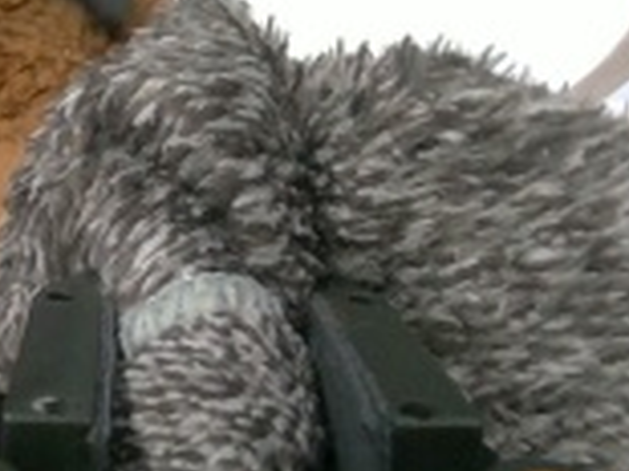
Estimate the real-world distance between point column 18, row 83 and point column 249, row 460. [centimeters]
Answer:
13.0
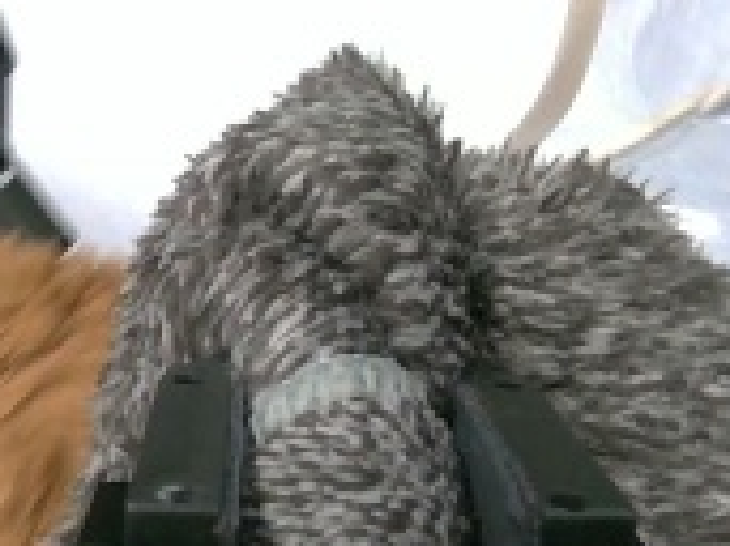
Estimate the real-world distance between point column 394, row 364 and point column 49, row 134. [centimeters]
Answer:
33.3
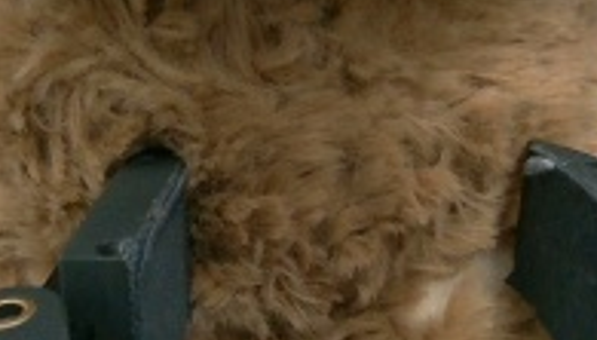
Estimate the real-world distance between point column 387, row 215 and the brown fur at column 295, row 87. [centimeters]
Answer:
2.2
